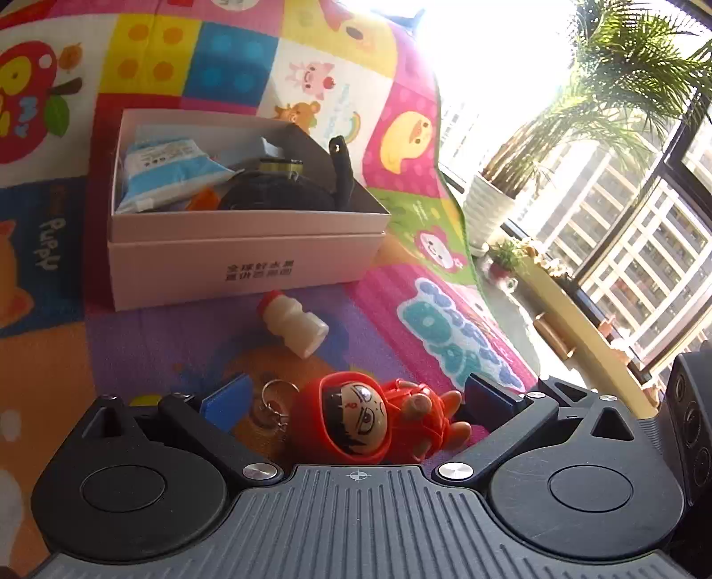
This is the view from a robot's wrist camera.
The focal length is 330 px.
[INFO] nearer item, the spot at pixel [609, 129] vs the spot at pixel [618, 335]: spot at pixel [609, 129]
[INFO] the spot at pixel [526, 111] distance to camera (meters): 1.48
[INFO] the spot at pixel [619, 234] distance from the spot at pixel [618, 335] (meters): 0.57
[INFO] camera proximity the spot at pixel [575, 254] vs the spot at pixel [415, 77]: spot at pixel [415, 77]
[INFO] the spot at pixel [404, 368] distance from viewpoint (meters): 0.24
